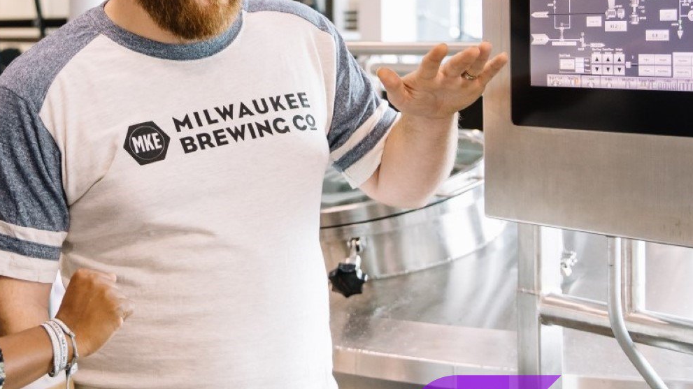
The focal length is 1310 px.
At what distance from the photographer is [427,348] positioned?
9.05 feet

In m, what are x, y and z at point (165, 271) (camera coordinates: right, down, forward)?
(-0.22, 0.09, 1.56)

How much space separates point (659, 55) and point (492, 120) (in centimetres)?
30

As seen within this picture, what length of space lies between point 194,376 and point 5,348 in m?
0.25

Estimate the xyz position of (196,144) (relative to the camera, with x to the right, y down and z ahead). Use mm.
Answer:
(-181, -61, 1572)

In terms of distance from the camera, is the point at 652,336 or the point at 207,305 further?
the point at 652,336

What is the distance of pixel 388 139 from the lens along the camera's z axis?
1.76 metres

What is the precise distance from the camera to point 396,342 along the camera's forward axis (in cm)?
282

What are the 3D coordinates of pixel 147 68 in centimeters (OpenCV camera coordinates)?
(-24, -15, 158)

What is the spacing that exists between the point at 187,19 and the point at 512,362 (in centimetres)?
132

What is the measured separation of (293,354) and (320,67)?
39 centimetres

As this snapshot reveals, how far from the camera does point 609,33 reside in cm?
165

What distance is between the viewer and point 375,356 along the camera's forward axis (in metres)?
2.76

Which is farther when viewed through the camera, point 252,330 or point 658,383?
point 658,383

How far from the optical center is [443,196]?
10.9ft

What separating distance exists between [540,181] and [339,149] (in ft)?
0.90

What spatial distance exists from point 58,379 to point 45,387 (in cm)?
2

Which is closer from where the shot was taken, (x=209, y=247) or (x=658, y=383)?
(x=209, y=247)

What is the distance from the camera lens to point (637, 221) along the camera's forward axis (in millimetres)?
1691

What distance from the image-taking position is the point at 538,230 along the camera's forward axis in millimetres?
2014

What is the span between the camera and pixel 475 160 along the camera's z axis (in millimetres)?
3673
